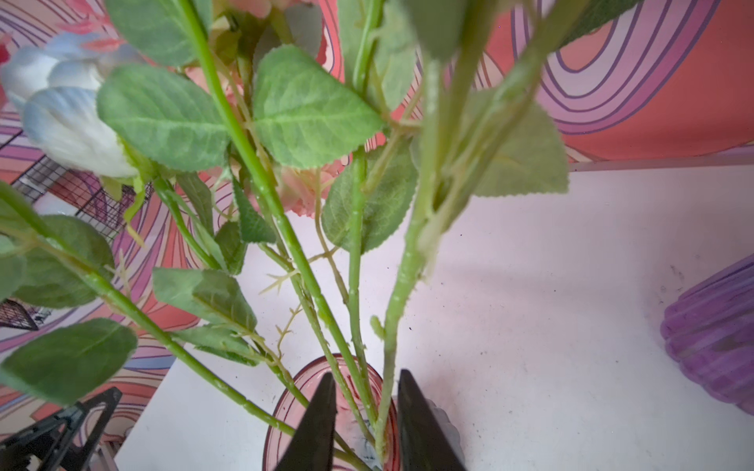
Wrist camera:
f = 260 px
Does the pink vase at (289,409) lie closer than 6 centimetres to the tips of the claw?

no

